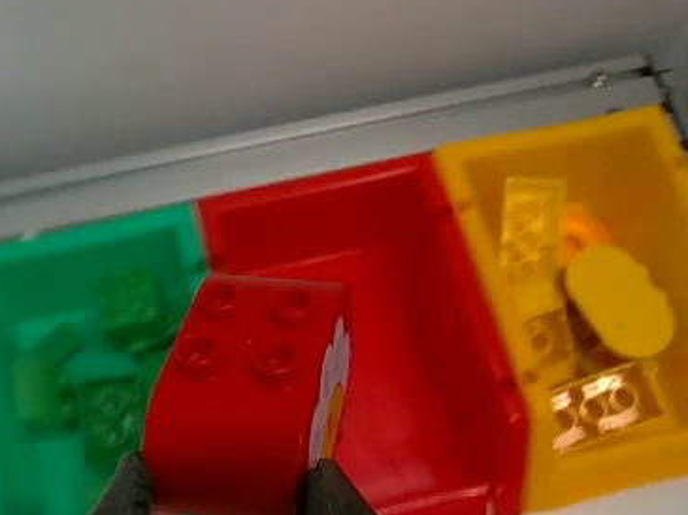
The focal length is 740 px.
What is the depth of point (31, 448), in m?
0.382
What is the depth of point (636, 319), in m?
0.366
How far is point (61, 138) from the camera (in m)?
0.463
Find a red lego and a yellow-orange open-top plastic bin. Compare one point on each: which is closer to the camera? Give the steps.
Red lego: pixel (245, 408), depth ≈ 13.9 cm
Yellow-orange open-top plastic bin: pixel (622, 165), depth ≈ 38.2 cm
Compare the depths: 13.9 < 38.2
Closer to the camera: red lego
